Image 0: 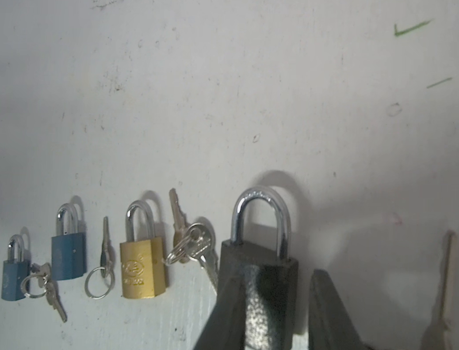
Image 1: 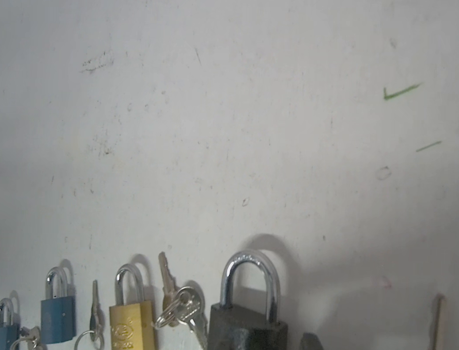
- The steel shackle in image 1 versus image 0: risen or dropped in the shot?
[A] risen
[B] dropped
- [B] dropped
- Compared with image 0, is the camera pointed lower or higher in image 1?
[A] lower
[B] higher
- [B] higher
